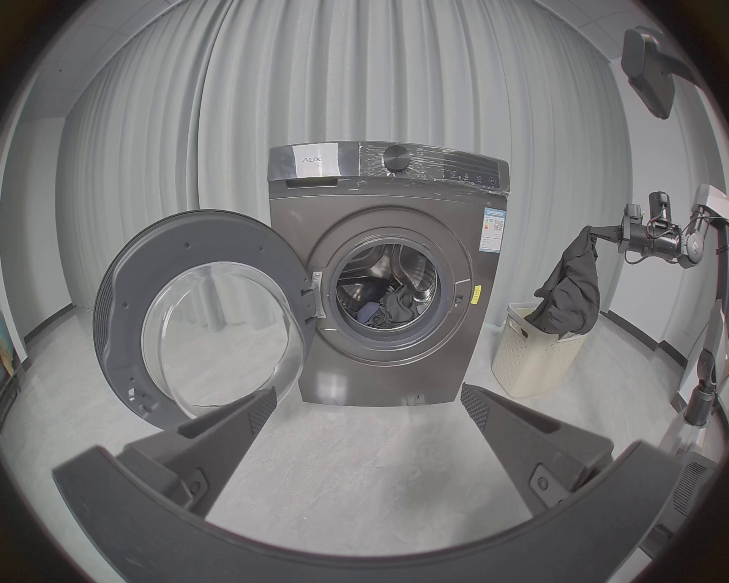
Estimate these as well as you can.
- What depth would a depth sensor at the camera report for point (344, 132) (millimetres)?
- The camera depth at point (344, 132) is 769 mm.
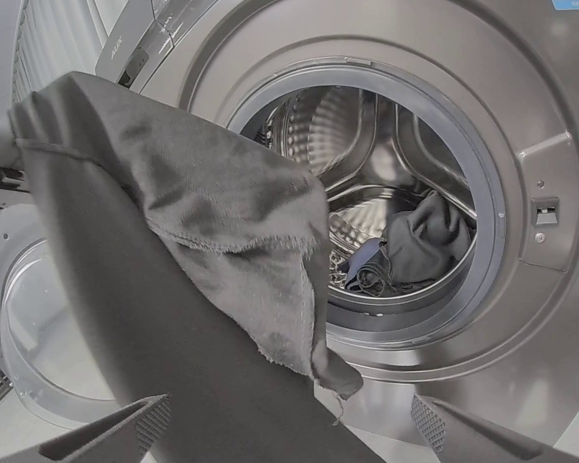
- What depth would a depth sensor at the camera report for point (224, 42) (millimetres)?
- The camera depth at point (224, 42) is 226 mm.
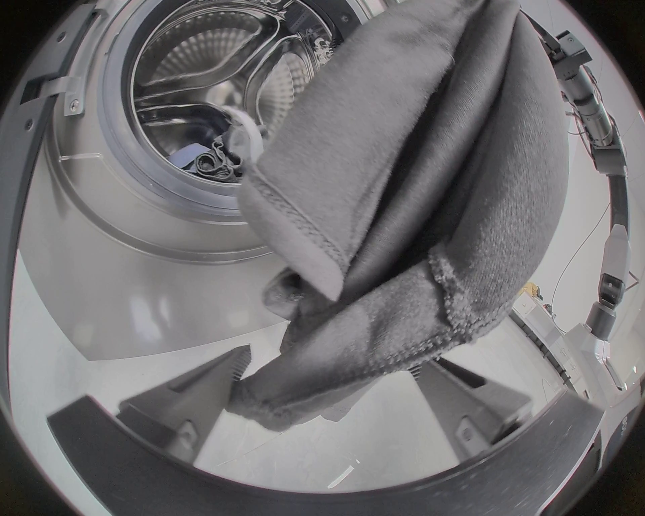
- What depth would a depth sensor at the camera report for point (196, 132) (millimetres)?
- The camera depth at point (196, 132) is 291 mm.
